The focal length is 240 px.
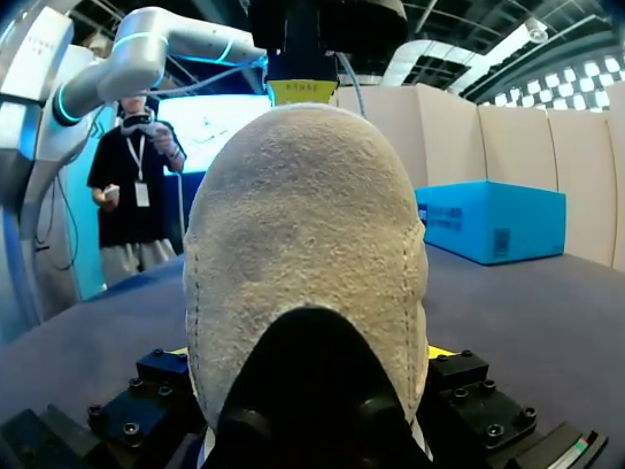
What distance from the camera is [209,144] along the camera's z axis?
166.9 centimetres

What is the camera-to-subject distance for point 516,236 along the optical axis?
0.321m

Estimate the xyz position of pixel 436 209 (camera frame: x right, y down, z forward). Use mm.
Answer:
(282, -60, 503)

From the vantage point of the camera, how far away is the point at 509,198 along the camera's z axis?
311mm

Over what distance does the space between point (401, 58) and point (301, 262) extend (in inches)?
207.55

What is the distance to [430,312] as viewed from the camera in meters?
0.203

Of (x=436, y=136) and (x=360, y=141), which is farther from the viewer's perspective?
(x=436, y=136)

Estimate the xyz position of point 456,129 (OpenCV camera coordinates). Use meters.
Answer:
(1.240, -0.937, 1.689)

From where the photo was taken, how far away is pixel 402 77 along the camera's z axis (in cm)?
409.9

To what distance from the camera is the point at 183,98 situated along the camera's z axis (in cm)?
151.2

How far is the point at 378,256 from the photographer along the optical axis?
0.206 feet

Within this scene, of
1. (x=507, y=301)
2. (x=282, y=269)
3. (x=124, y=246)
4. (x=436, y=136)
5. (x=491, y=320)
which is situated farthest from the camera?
(x=436, y=136)

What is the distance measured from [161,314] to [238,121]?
6.056 ft

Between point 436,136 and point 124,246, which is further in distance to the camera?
point 436,136

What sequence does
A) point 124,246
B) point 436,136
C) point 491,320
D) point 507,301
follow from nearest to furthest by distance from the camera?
point 491,320, point 507,301, point 124,246, point 436,136

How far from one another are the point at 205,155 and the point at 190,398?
1.909 m

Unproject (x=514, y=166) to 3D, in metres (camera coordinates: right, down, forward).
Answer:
(1.866, -0.682, 1.606)

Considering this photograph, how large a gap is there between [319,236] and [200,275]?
0.036 metres

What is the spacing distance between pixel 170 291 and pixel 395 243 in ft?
1.089

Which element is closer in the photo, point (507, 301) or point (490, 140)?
point (507, 301)

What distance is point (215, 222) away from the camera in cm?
6.6

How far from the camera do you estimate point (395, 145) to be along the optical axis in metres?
1.736

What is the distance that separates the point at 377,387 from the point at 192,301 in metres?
0.057
